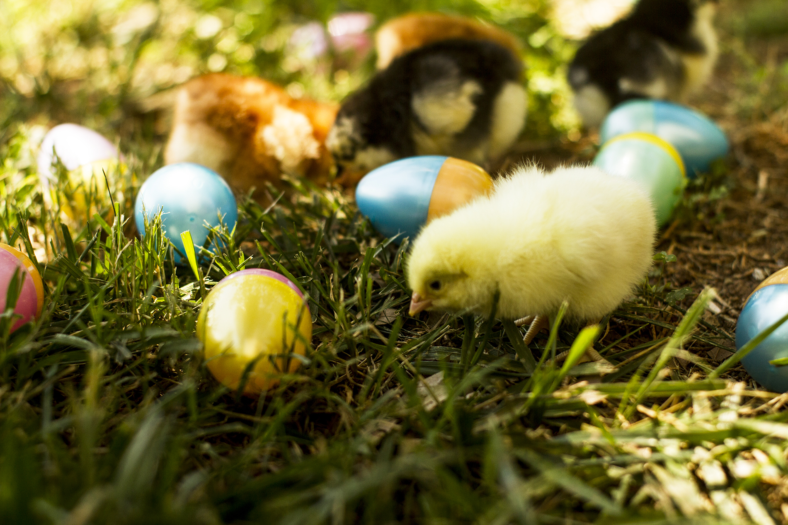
true width of the yellow and pink plastic egg located at 254,329	39 millimetres
the blurred black and yellow chick located at 432,107 physical width	57 millimetres
the blurred black and yellow chick located at 432,107 depth	333 millimetres
the blurred black and yellow chick located at 432,107 span	104 millimetres
real length of the plastic easter egg located at 418,192	55 millimetres
grip width for the blurred brown chick located at 250,131	60 millimetres
the plastic easter egg located at 418,192 depth estimate	268 millimetres
the yellow and pink plastic egg located at 254,329 depth (from camera)	208 millimetres
